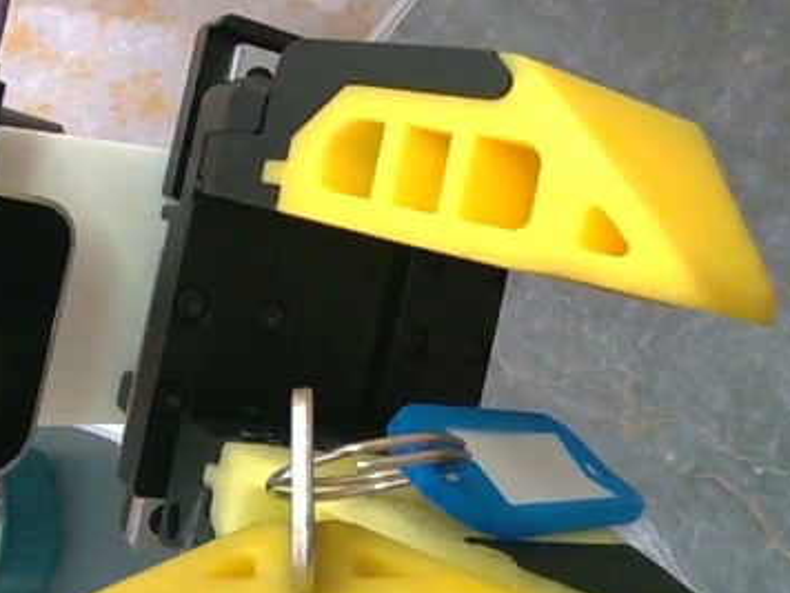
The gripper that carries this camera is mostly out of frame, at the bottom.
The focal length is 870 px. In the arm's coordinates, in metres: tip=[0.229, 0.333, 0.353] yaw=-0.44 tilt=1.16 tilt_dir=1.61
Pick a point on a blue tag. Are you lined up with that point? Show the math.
Blue tag: at (522, 478)
Spot straight below the gripper: right of the picture
Gap right in the picture ≈ 0.003 m
Gap up in the picture ≈ 0.015 m
Picture right, in the arm's axes = (cos(yaw), sin(yaw)) = (cos(-0.44), sin(-0.44)) = (0.905, -0.426)
Picture up, in the arm's axes = (-sin(yaw), cos(yaw)) = (0.426, 0.905)
Move = gap right * picture right + gap up * picture up = 0.003 * (0.905, -0.426) + 0.015 * (0.426, 0.905) = (0.009, 0.012) m
Goal = tip + move = (0.229, 0.333) + (0.009, 0.012) = (0.238, 0.345) m
Length of the move = sqrt(0.009^2 + 0.012^2) = 0.015 m
Lined up (within 0.02 m)? 0.015 < 0.02, so yes
